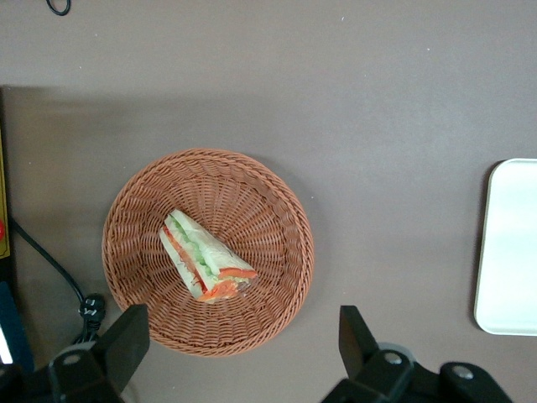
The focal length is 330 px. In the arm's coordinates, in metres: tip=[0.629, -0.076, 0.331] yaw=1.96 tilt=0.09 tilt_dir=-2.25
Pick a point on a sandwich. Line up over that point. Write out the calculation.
Sandwich: at (204, 267)
Going straight down, the gripper lands at: (270, 222)
Gap right in the picture ≈ -0.074 m
Gap up in the picture ≈ -0.038 m
Picture right, in the arm's axes = (cos(yaw), sin(yaw)) = (cos(1.96), sin(1.96)) = (-0.379, 0.925)
Picture up, in the arm's axes = (-sin(yaw), cos(yaw)) = (-0.925, -0.379)
Move = gap right × picture right + gap up × picture up = -0.074 × (-0.379, 0.925) + (-0.038) × (-0.925, -0.379) = (0.063, -0.054) m
New position = tip + move = (0.629, -0.076) + (0.063, -0.054) = (0.692, -0.130) m
Distance to move = √(0.063² + (-0.054)²) = 0.083 m
Lined up already (within 0.02 m)? 0.083 ≥ 0.02, so no
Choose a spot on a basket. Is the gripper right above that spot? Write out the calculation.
Basket: at (261, 211)
Going straight down, the gripper lands at: (270, 222)
Gap right in the picture ≈ -0.013 m
Gap up in the picture ≈ 0.016 m
Picture right, in the arm's axes = (cos(yaw), sin(yaw)) = (cos(1.96), sin(1.96)) = (-0.379, 0.925)
Picture up, in the arm's axes = (-sin(yaw), cos(yaw)) = (-0.925, -0.379)
Move = gap right × picture right + gap up × picture up = -0.013 × (-0.379, 0.925) + 0.016 × (-0.925, -0.379) = (-0.010, -0.018) m
New position = tip + move = (0.629, -0.076) + (-0.010, -0.018) = (0.619, -0.094) m
Distance to move = √((-0.010)² + (-0.018)²) = 0.021 m
Lined up (within 0.02 m)? 0.021 ≥ 0.02, so no
